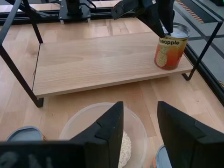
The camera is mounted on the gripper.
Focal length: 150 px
The remaining forward travel before the fingers are even with the pineapple can at pixel (171, 45) is 26 cm.
In the plane normal to the approach direction, the tool must move to align with the pineapple can at pixel (171, 45) by 9 cm to the right and 1 cm up.
